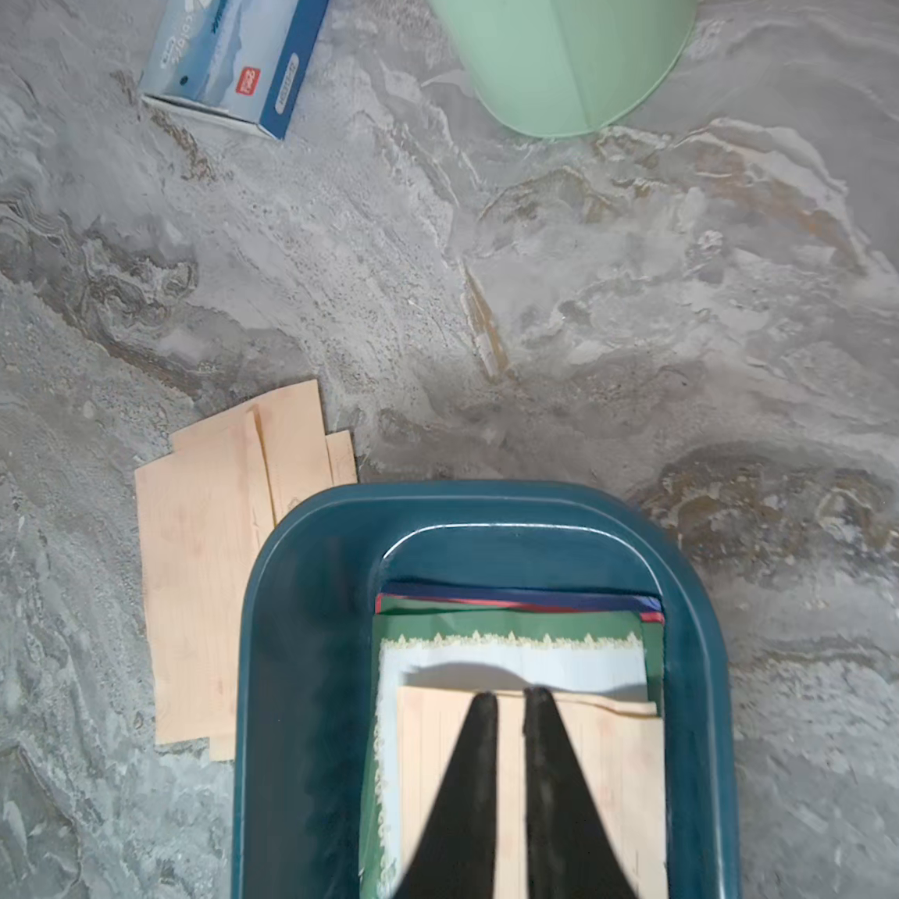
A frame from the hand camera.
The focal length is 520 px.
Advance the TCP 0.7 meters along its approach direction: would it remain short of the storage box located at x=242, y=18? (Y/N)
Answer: N
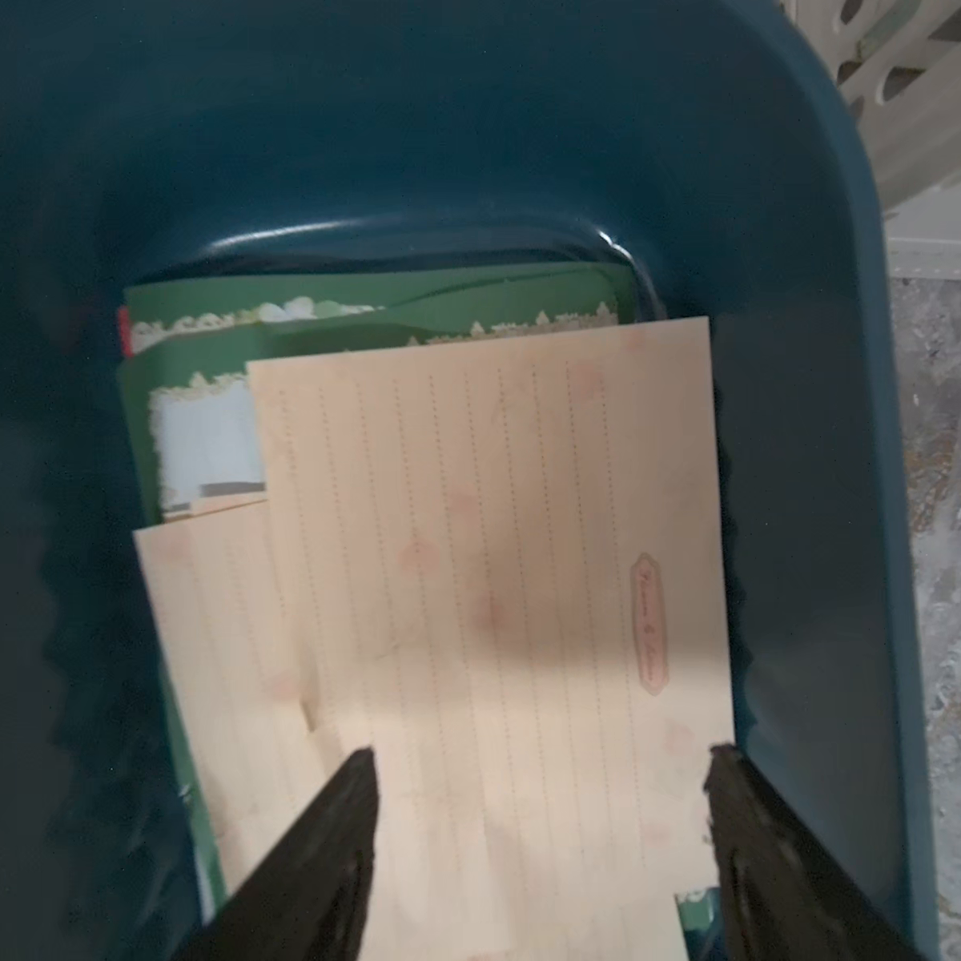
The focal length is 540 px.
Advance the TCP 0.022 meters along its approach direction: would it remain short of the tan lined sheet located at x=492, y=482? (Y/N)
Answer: Y
